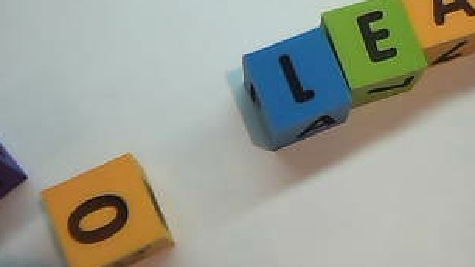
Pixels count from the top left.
Pushing the green block located at column 373, row 38 rightward: does that bring it nearer the image centre?
A) yes B) no
Answer: B
If the aim is to nudge the green block located at column 373, row 38 so it ends up further from the yellow-orange cube located at column 104, row 211, should the gripper contact the green block located at column 373, row 38 on its right or left side from the camera's perspective?
A) left B) right
Answer: A
A horizontal line sweeps down the photo from the top edge. Which of the yellow-orange cube located at column 104, row 211 or the blue block located at column 294, row 79 does it touch first?
A) the yellow-orange cube B) the blue block
Answer: B
Would sliding the yellow-orange cube located at column 104, row 211 leftward in the image start closing the horizontal gap to the blue block located at column 294, row 79?
A) no B) yes
Answer: A
